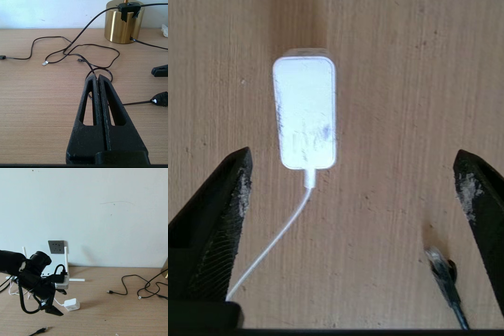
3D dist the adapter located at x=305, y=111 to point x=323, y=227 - 100 mm
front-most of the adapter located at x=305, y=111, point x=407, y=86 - the adapter located at x=305, y=111
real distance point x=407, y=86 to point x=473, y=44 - 51 mm
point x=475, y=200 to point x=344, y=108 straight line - 121 mm
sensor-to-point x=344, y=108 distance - 211 mm
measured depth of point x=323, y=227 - 220 mm
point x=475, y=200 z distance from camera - 111 mm
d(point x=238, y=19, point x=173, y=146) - 100 mm
